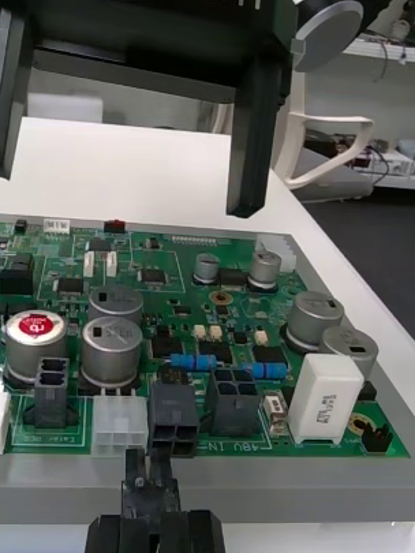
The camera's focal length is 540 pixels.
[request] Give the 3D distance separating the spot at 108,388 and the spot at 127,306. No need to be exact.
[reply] 0.03 m
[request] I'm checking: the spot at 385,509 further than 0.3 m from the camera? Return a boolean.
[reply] false
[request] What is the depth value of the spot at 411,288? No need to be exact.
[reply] 2.55 m
